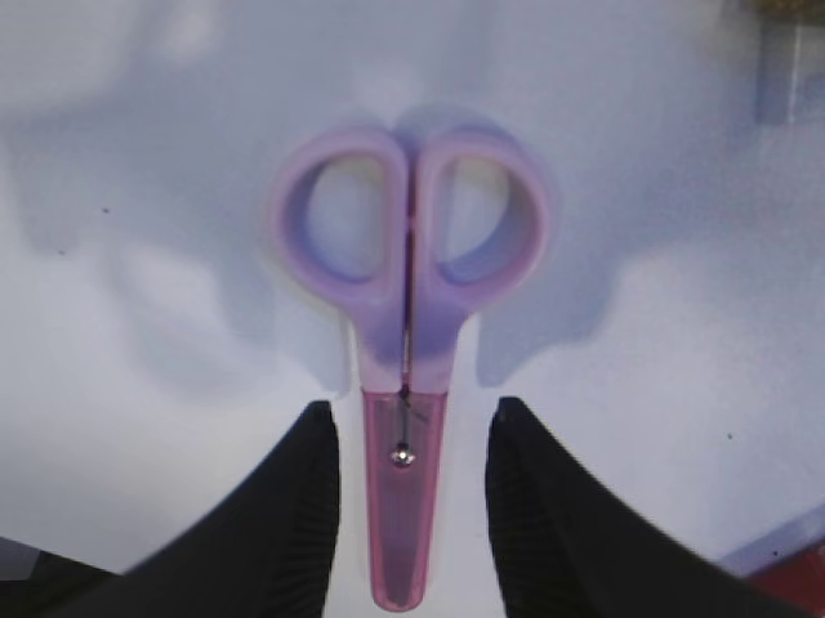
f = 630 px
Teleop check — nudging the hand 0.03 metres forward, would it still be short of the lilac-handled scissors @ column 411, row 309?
no
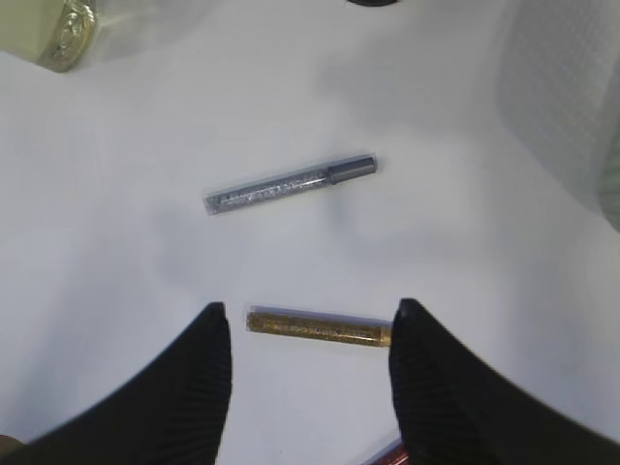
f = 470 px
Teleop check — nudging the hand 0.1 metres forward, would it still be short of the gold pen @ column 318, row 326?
yes
